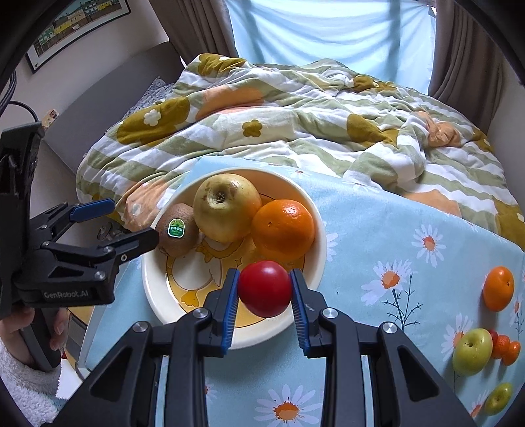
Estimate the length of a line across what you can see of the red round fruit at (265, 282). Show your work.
Real size ≈ 3.2 cm
Edge pixels: (265, 260), (265, 318)
Size in pixels = 318 - 260 = 58 px
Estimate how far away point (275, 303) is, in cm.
9.7
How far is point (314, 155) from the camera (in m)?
0.48
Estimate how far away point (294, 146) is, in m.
0.55
